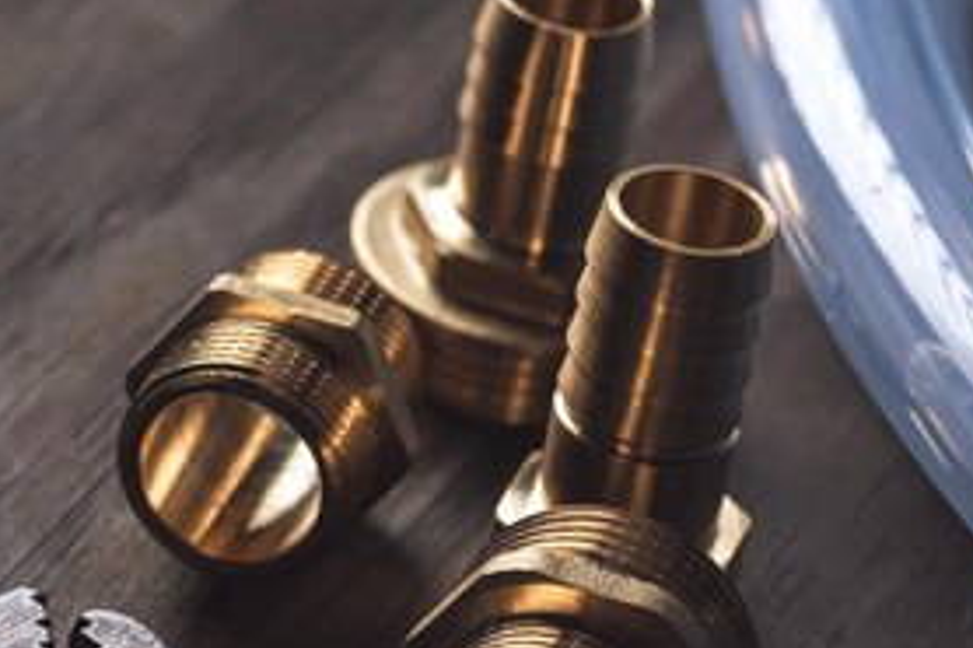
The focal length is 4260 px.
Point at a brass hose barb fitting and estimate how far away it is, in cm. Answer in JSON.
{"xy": [512, 180], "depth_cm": 41.2}
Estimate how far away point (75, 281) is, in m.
0.425
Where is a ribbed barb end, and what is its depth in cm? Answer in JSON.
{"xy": [663, 348], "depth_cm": 37.1}
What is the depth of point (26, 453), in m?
0.403
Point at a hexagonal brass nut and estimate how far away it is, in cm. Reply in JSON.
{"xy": [593, 614], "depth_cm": 35.3}
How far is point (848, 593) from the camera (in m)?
0.399
